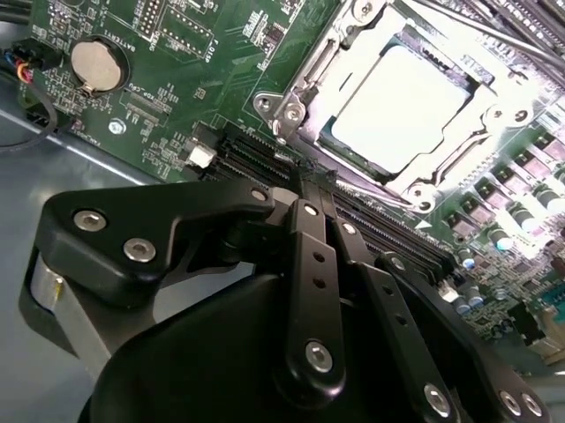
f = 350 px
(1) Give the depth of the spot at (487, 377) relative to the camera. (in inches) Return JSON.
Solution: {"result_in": 3.2}
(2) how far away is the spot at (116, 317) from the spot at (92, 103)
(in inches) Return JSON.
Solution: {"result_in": 4.9}
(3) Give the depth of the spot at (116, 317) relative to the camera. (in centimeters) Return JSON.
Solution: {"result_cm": 6.8}
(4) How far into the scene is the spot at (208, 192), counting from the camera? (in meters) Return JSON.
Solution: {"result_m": 0.101}
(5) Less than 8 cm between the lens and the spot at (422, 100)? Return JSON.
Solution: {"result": false}
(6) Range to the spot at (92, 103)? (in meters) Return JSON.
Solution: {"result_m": 0.156}
